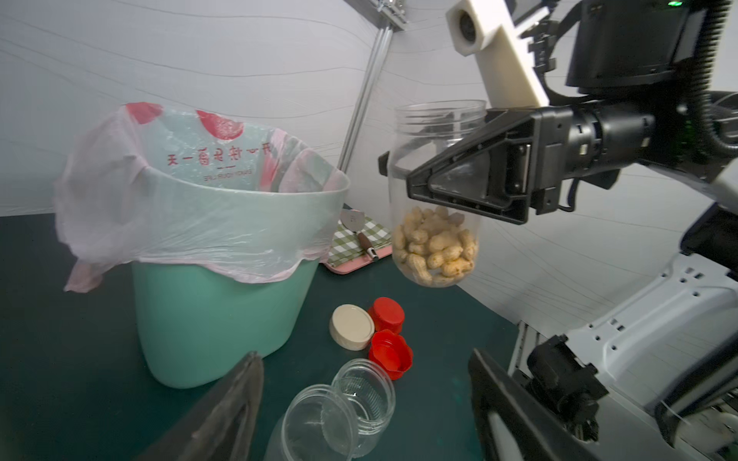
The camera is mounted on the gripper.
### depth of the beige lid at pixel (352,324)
~0.454 m

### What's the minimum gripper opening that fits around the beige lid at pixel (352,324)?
~0.076 m

